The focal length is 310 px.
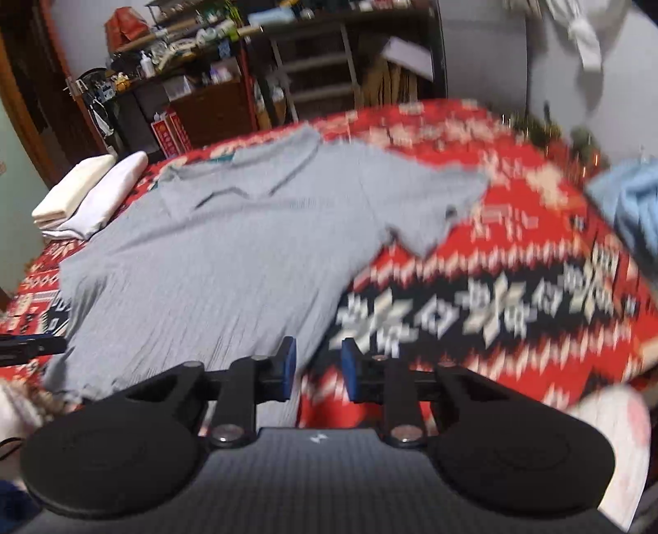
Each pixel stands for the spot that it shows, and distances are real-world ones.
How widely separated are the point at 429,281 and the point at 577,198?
22.6 cm

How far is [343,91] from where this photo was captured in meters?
1.683

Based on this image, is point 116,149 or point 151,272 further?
point 116,149

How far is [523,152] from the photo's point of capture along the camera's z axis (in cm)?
31.9

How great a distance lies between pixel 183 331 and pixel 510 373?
0.249 metres

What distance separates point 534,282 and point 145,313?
34.7 centimetres

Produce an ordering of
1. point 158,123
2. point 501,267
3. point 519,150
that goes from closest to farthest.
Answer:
point 501,267
point 519,150
point 158,123

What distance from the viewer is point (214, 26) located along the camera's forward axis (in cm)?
130.2

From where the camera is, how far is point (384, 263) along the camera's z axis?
0.243 m

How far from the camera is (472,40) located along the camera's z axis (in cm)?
105.2

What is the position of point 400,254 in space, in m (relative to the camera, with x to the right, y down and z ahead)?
(0.066, -0.016, 0.245)

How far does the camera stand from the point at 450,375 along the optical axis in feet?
0.262

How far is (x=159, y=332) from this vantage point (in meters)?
0.241

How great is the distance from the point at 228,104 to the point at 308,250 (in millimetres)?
1724

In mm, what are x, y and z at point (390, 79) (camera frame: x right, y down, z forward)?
(369, -1031, 1353)

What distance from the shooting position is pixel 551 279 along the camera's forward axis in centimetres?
19.2

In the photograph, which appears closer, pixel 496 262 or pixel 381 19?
pixel 496 262

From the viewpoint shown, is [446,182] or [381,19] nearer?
[446,182]

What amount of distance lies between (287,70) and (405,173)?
1717 millimetres

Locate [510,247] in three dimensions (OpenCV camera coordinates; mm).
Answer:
(161, -22, 223)

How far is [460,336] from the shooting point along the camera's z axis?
183mm

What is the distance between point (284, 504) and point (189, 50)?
1.990 metres

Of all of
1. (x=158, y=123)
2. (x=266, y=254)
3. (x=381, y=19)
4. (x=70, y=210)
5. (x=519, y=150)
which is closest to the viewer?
(x=266, y=254)
